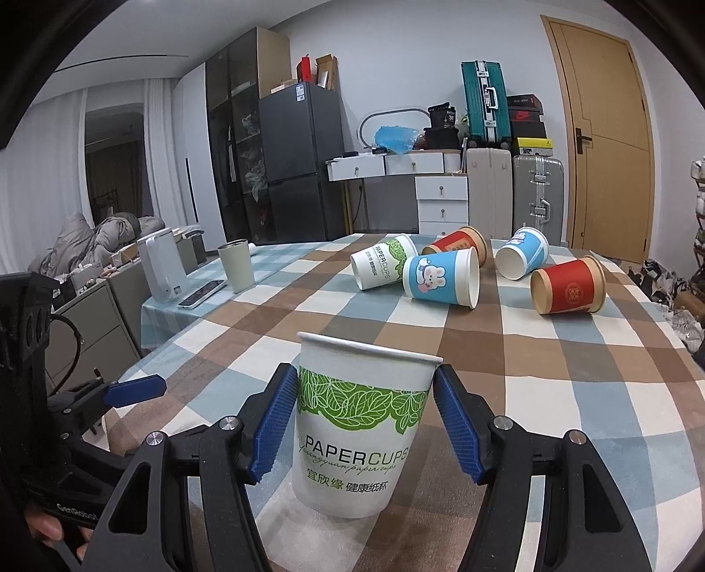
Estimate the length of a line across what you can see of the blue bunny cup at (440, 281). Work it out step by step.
True span ≈ 5.8 cm
Opposite edges: (440, 253), (441, 302)
Span in the image = √((441 - 440)² + (302 - 253)²) = 49 px
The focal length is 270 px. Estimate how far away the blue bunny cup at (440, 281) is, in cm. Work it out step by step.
Depth = focal length · true span / span in the image = 270 · 5.8 / 49 = 32.0 cm
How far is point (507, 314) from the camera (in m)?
0.292
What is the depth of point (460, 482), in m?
0.131
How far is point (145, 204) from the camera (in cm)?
292.2
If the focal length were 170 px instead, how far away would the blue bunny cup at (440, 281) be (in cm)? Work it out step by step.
Depth = focal length · true span / span in the image = 170 · 5.8 / 49 = 20.1 cm
